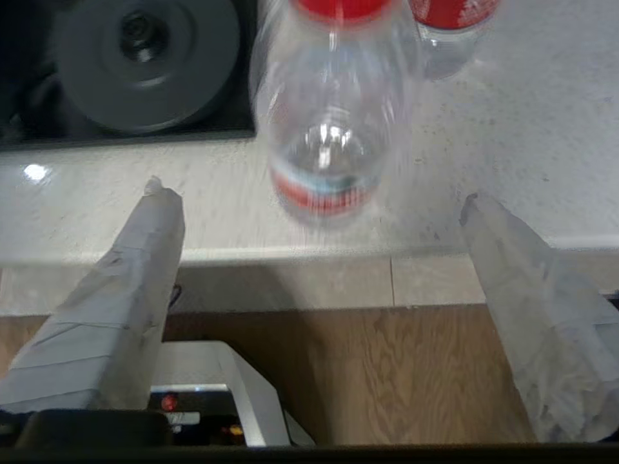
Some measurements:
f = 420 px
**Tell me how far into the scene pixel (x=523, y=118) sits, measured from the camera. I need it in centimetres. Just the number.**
27.0

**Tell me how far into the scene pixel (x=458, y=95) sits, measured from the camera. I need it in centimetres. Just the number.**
27.4

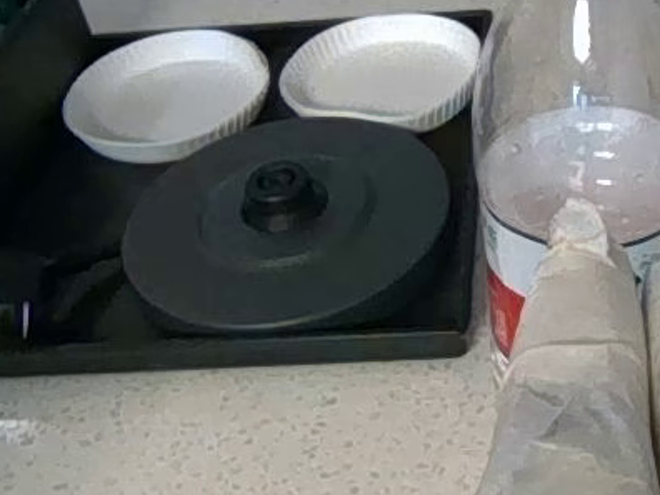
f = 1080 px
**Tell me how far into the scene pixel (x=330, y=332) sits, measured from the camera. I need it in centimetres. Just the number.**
40.5

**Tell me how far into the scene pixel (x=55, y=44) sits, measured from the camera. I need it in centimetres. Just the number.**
55.1

